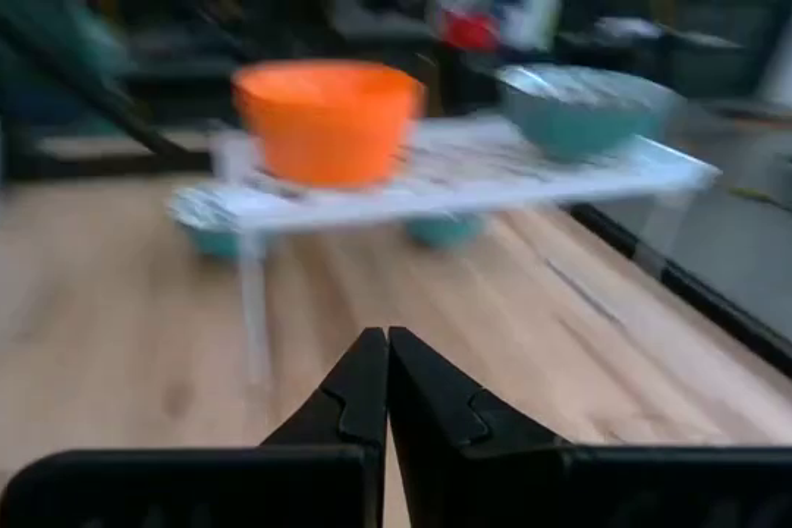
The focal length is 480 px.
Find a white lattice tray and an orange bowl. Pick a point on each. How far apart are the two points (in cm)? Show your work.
White lattice tray: at (474, 169), depth ≈ 35.8 cm
Orange bowl: at (327, 110), depth ≈ 27.6 cm
Difference across the image ≈ 10.9 cm
Depth difference = 35.8 − 27.6 = 8.2 cm
Total distance = √(difference across the image² + depth difference²) = √(10.9² + 8.2²) = 13.6 cm
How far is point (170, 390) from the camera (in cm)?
36.1
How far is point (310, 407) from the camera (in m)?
0.067
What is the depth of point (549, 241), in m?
0.565
